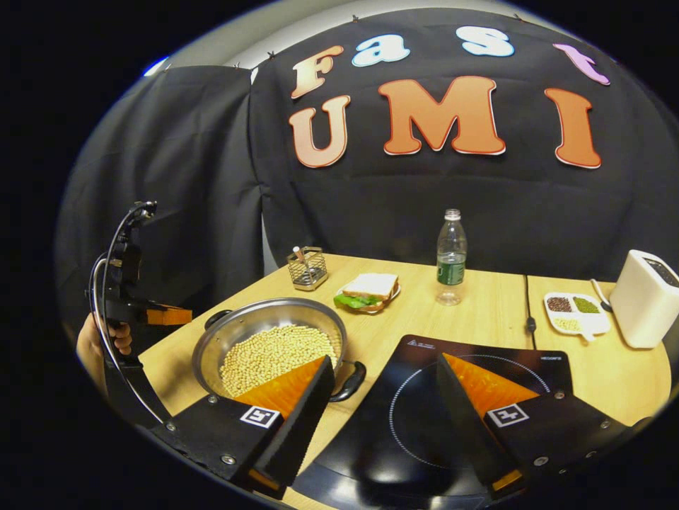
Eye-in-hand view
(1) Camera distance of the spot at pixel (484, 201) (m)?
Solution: 0.515
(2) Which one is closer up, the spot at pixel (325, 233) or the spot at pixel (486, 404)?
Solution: spot at pixel (486, 404)
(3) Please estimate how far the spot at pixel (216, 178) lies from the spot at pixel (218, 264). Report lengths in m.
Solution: 0.449
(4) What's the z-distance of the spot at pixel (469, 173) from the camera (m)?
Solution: 0.505
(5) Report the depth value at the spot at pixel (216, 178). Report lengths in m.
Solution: 0.877
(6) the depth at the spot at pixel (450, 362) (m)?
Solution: 0.117
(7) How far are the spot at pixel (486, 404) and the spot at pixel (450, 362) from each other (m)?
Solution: 0.054
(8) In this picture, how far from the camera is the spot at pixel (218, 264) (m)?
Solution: 0.978
